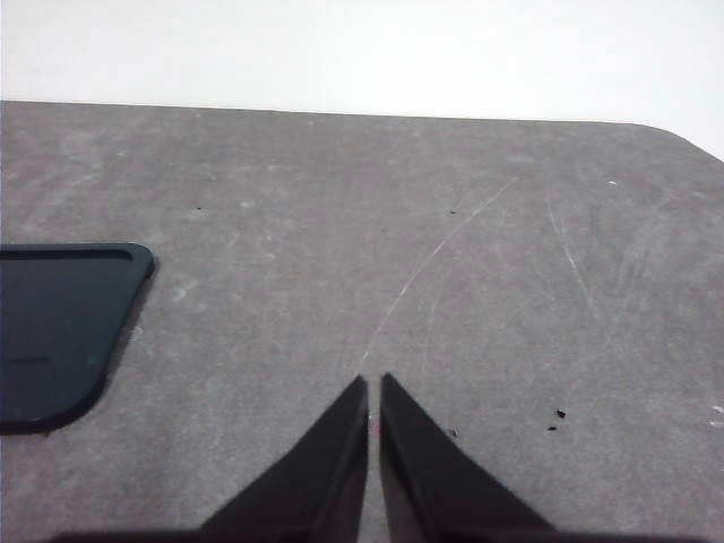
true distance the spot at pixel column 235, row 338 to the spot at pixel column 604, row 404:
8 in
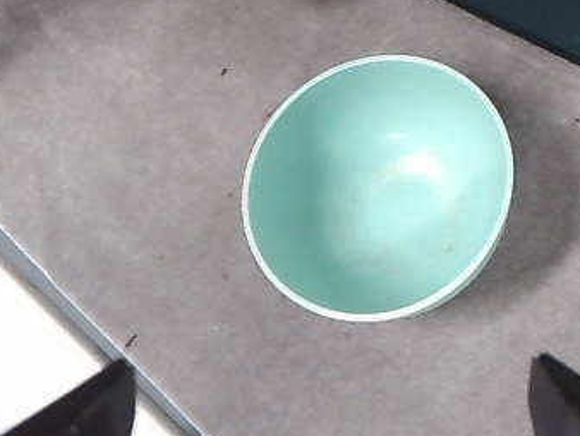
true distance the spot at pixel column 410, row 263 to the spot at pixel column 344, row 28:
6 in
